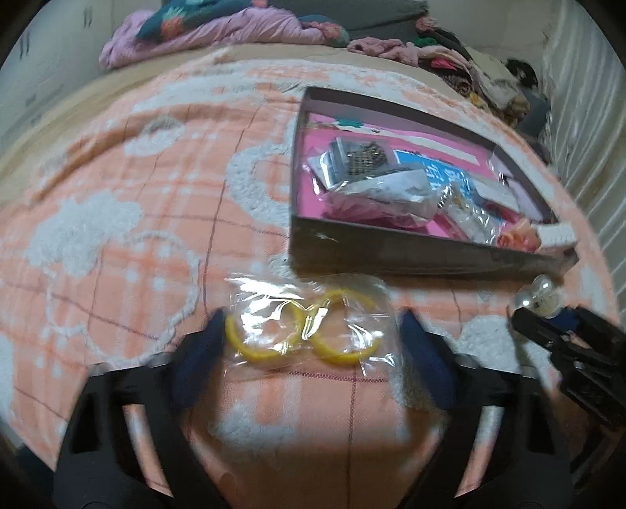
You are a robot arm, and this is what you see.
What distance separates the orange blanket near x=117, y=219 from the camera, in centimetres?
13.3
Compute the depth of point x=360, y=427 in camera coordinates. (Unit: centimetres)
8.9
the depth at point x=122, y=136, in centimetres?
18.9
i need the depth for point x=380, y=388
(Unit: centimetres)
10.1
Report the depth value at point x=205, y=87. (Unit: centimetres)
31.0
